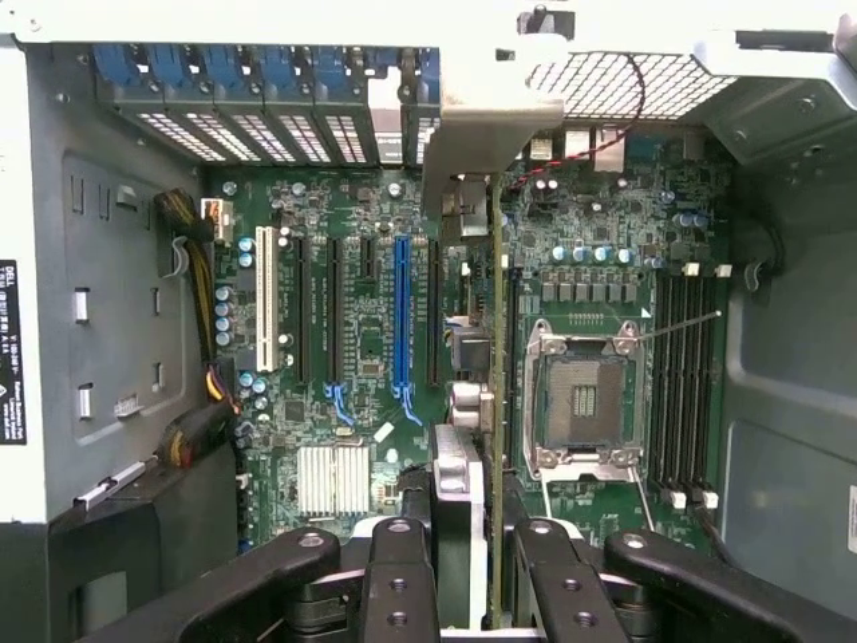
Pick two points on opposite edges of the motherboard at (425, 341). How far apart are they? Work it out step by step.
Physical span ≈ 31.8 cm
Edge pixels: (217, 343), (723, 340)
Apparent span = √((723 - 217)² + (343 - 340)²) = 506 px
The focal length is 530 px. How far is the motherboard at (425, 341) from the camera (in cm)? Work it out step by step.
Depth = focal length × physical span / apparent span = 530 × 31.8 / 506 = 33.3 cm
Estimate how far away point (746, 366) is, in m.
0.322
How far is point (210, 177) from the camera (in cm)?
32.0
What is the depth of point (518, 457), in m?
0.336
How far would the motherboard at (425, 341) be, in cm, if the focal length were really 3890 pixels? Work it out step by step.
Depth = focal length × physical span / apparent span = 3890 × 31.8 / 506 = 244.5 cm
